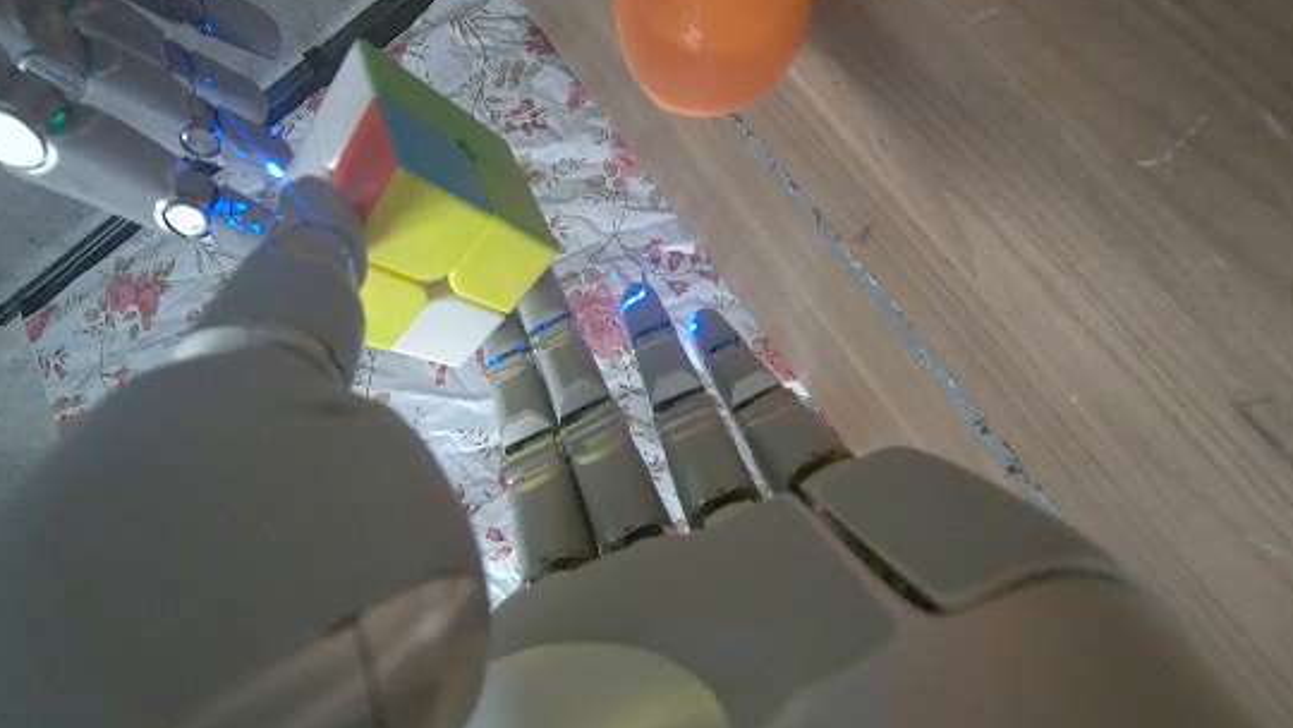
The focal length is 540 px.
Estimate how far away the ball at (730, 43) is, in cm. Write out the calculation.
Real span ≈ 6.5 cm
Opposite edges: (621, 43), (800, 43)
Span in pixels = 800 − 621 = 179 px
Depth = focal length × real span ÷ span in pixels = 540 × 6.5 ÷ 179 = 19.6 cm
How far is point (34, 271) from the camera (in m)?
0.799
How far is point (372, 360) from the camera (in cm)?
64.1
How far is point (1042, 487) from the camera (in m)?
0.268
